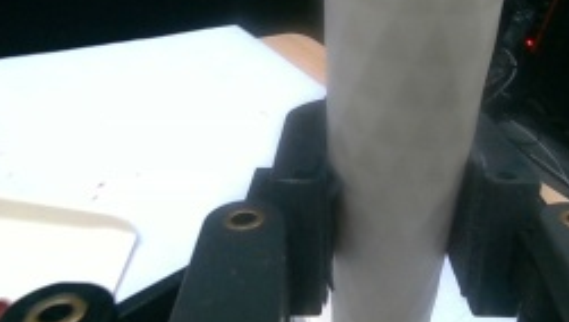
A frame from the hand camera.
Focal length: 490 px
Q1. Estimate how far from the lens the surface at (461, 173) is.
A) 50 mm B) 80 mm C) 128 mm
A1. B

Q2. Which is more close to camera, the surface at (531, 32) or the surface at (447, 164)?
A) the surface at (447, 164) B) the surface at (531, 32)
A2. A

Q3. Tell me the distance from the viewpoint to the brush at (418, 141).
A) 45 mm B) 72 mm C) 28 mm
A3. B

Q4. Camera distance of the surface at (71, 128)?
A) 181 mm B) 375 mm
A4. B

Q5. Compute the depth of the surface at (391, 234) in camera coordinates.
A) 83 mm B) 48 mm C) 143 mm
A5. A

